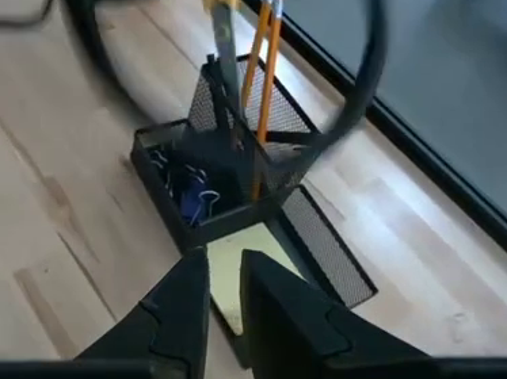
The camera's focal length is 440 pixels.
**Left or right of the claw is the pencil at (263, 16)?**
right

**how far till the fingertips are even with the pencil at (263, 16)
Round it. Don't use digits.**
twenty-one centimetres

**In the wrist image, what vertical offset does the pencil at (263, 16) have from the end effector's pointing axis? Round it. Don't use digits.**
up seven centimetres

